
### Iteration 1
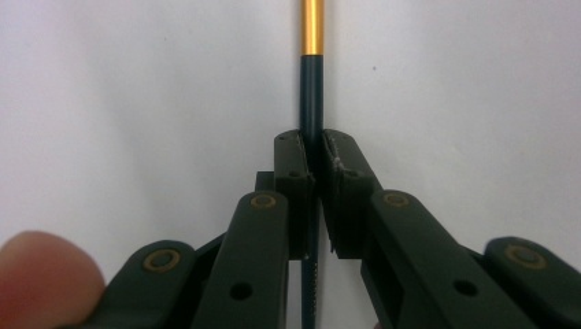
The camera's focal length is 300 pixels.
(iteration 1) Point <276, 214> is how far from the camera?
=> ~70 mm

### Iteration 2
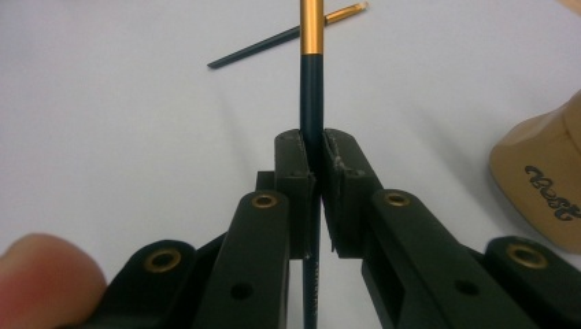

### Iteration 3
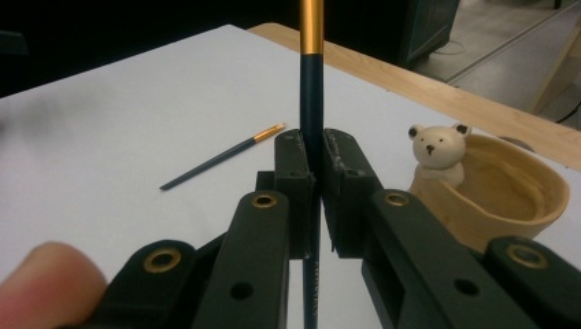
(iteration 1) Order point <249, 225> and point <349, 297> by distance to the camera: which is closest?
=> point <249, 225>

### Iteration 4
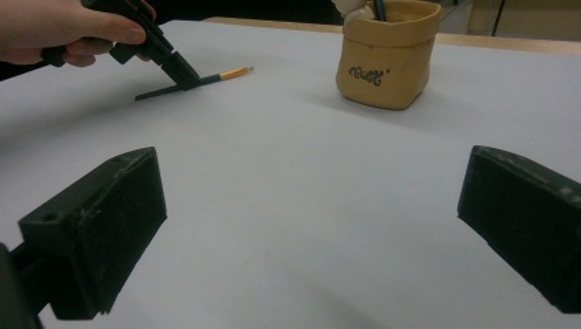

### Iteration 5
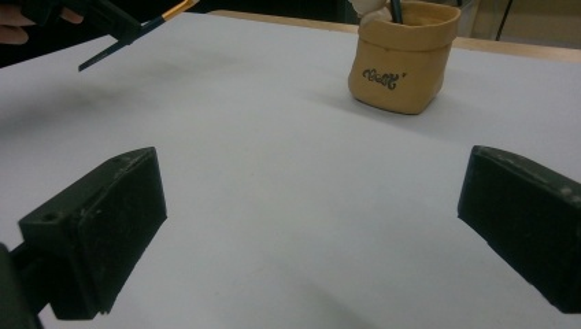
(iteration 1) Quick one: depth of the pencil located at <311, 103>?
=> ~97 mm
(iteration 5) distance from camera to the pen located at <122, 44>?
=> ~310 mm

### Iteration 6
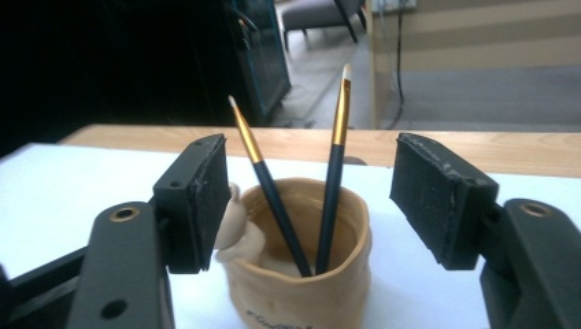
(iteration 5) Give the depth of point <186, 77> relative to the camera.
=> ~386 mm
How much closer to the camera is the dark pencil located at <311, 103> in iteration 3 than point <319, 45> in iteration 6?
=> 3182 mm
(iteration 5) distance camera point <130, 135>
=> ~292 mm
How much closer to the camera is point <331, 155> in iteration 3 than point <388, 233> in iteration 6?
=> 136 mm
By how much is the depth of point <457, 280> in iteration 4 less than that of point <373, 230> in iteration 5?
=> 33 mm
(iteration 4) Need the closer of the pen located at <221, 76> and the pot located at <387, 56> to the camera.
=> the pot
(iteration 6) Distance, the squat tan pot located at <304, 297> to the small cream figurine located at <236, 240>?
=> ~40 mm
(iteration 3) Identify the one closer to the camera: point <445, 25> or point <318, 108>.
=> point <318, 108>
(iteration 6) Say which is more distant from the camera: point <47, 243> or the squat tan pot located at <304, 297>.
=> point <47, 243>
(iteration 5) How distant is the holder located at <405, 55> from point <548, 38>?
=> ~1420 mm
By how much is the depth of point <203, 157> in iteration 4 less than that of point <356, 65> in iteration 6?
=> 2272 mm
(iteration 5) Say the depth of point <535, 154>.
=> ~206 mm
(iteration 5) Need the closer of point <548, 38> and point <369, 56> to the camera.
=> point <369, 56>
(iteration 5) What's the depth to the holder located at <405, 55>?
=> ~235 mm
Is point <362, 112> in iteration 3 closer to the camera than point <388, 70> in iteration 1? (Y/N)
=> N
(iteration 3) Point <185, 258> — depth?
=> ~62 mm
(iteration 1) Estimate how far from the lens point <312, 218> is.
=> ~98 mm
